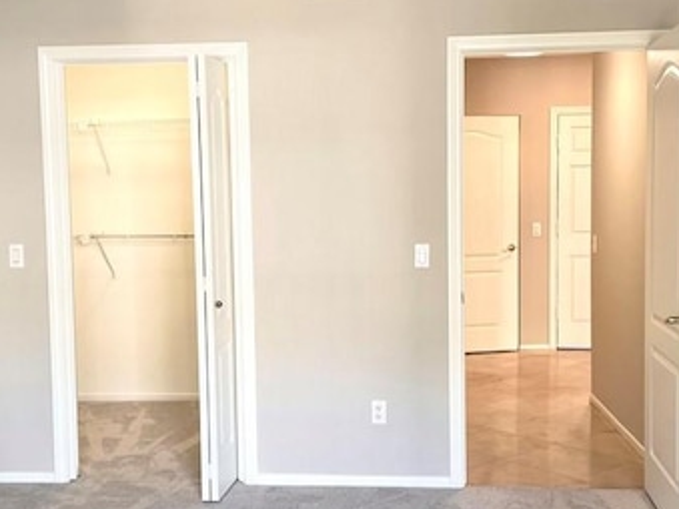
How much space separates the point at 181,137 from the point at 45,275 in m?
1.95

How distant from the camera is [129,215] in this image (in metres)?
5.82

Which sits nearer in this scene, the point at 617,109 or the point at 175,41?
the point at 175,41

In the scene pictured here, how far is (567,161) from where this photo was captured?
7623mm

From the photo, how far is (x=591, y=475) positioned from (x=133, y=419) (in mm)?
2844

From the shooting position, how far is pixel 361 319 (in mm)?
4001

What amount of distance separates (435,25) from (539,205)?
4.07 m

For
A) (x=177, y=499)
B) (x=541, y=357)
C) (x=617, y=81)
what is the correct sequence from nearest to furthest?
1. (x=177, y=499)
2. (x=617, y=81)
3. (x=541, y=357)

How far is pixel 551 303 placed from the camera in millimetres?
7737

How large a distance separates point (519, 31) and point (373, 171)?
93cm

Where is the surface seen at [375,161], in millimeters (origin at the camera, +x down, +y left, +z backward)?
(-442, -170, -3953)

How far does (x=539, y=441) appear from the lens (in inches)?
188

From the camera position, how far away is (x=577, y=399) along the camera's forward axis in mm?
5796

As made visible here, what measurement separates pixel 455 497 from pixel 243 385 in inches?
45.1

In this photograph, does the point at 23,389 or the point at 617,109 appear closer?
the point at 23,389

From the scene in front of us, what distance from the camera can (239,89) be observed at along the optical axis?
398 centimetres

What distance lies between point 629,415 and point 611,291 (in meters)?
0.73

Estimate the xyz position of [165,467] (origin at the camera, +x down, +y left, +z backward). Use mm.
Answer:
(1126, 920, -4298)

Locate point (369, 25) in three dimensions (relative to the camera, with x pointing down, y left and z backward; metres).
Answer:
(-1.08, -0.14, -3.93)

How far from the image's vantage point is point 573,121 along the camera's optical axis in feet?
24.9

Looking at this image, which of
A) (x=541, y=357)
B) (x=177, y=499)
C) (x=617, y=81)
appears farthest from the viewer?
(x=541, y=357)

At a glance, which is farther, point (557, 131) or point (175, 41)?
point (557, 131)

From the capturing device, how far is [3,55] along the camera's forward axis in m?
4.00
